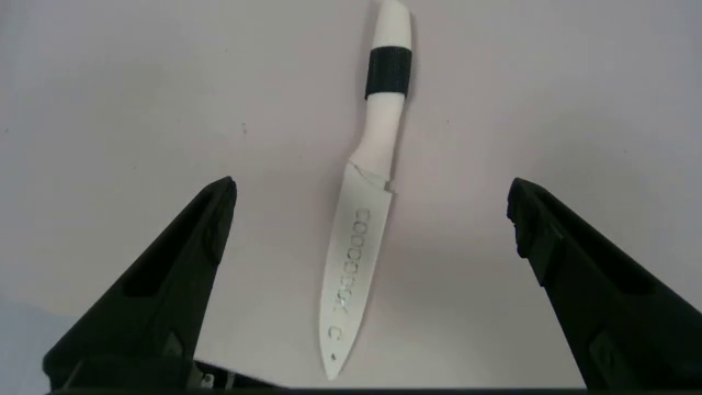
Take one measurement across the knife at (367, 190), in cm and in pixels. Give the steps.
Real size ~ 2.6 cm
Edges: (342, 185), (391, 196)
Size in pixels = sqrt((391 - 342)**2 + (196 - 185)**2) = 50 px
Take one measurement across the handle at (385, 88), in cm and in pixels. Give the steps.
Real size ~ 2.1 cm
Edges: (366, 85), (406, 93)
Size in pixels = sqrt((406 - 366)**2 + (93 - 85)**2) = 41 px
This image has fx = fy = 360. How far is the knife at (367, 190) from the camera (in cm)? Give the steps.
Depth = focal length * real size / size in pixels = 360 * 2.6 / 50 = 18.7 cm
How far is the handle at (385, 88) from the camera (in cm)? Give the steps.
Depth = focal length * real size / size in pixels = 360 * 2.1 / 41 = 18.4 cm
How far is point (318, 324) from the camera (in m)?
0.189
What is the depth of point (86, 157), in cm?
20.4
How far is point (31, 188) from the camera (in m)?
0.206
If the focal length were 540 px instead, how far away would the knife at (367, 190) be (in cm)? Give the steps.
Depth = focal length * real size / size in pixels = 540 * 2.6 / 50 = 28.1 cm
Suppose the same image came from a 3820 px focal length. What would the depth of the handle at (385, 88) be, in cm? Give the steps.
Depth = focal length * real size / size in pixels = 3820 * 2.1 / 41 = 195.7 cm
